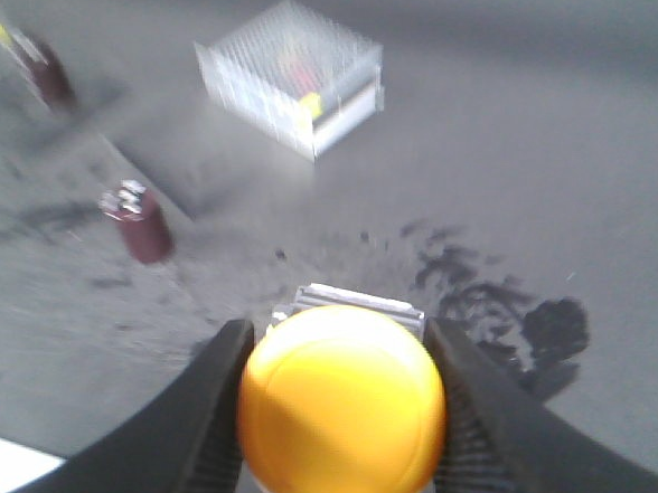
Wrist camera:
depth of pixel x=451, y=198 Its depth is about 42.1 cm.
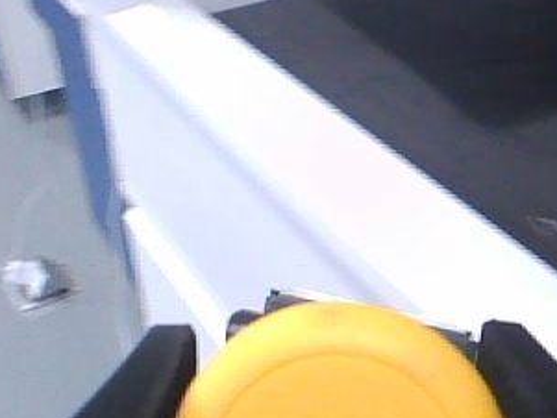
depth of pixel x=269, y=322 Its depth is about 10.3 cm.
